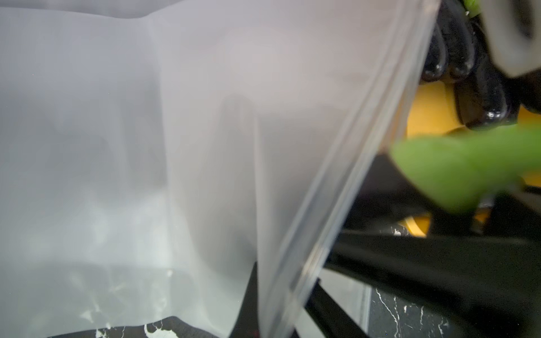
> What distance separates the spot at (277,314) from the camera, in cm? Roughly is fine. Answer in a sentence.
From where the picture was taken, the spot at (277,314) is about 6 cm away.
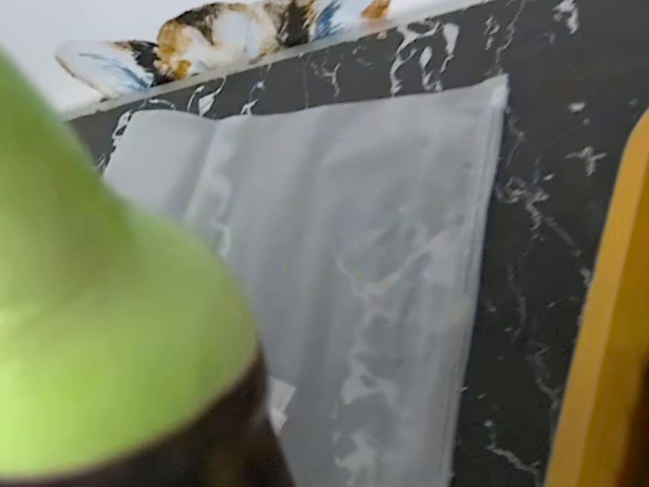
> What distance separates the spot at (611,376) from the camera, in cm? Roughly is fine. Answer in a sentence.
From where the picture was taken, the spot at (611,376) is about 24 cm away.
